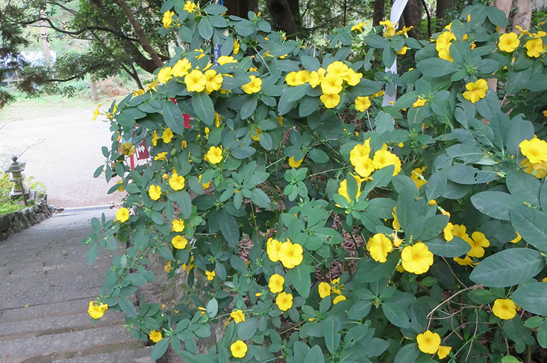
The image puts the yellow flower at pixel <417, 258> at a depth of 32 inches.
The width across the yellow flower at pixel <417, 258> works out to 2 inches.
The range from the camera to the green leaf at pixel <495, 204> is 31 inches.
